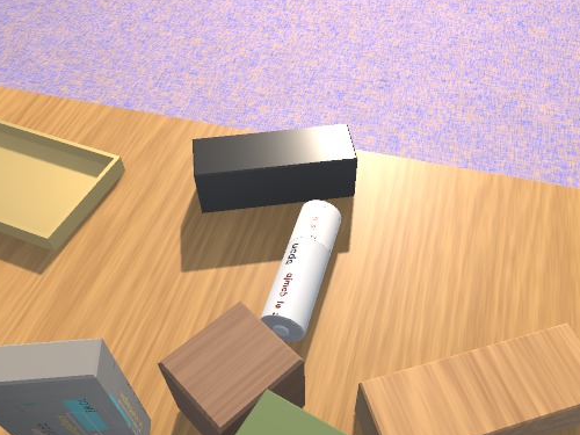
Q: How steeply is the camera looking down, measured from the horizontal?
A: Approximately 48 degrees.
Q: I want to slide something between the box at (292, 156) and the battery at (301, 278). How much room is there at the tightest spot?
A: Approximately 1.5 centimeters.
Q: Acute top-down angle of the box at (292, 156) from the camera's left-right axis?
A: Approximately 7 degrees.
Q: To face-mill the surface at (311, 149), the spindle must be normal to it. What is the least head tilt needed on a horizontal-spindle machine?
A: Approximately 90 degrees.
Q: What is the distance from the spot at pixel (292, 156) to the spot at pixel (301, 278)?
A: Approximately 7.2 centimeters.
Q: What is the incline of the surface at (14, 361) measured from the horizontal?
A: Approximately 0 degrees.
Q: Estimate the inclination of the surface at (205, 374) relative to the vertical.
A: Approximately 90 degrees.
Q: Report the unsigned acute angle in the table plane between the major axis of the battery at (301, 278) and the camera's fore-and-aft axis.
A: Approximately 18 degrees.
